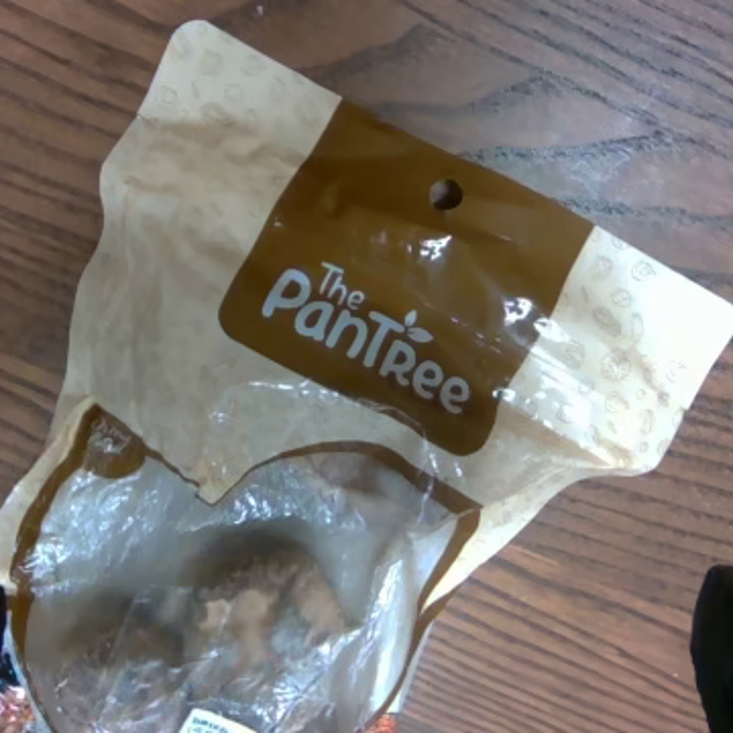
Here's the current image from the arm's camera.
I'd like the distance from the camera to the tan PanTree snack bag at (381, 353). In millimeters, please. 154 mm
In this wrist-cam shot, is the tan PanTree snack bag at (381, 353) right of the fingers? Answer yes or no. yes
